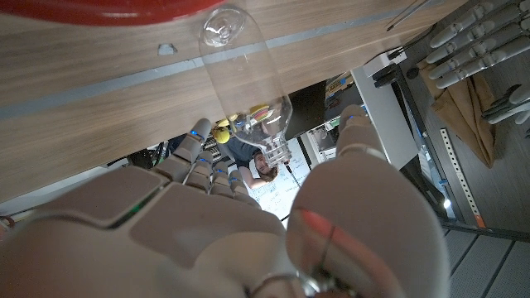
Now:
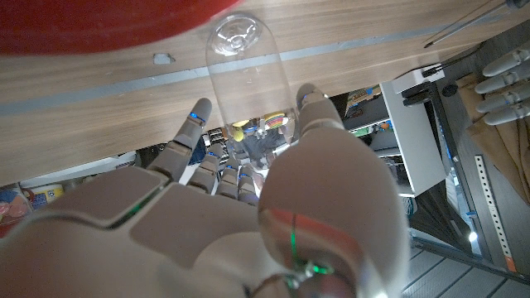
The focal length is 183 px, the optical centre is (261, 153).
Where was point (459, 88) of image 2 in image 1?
[420, 70]
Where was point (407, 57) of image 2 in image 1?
[374, 41]
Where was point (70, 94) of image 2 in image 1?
[79, 90]
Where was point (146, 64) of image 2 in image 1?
[151, 55]
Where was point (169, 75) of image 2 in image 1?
[170, 66]
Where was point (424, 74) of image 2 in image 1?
[389, 57]
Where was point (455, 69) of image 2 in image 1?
[415, 50]
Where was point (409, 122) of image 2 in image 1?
[381, 104]
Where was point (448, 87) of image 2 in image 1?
[411, 70]
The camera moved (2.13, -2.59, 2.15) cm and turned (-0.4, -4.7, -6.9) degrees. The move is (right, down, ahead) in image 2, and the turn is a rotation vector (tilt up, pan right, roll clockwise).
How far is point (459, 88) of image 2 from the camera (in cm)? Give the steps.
Match in image 1: (420, 70)
Lens distortion: small, but non-square pixels can throw off triangulation
Depth by eye ≈ 138.1 cm
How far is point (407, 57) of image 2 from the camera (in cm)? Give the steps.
Match in image 1: (374, 41)
Lens distortion: small, but non-square pixels can throw off triangulation
Depth by eye ≈ 41.5 cm
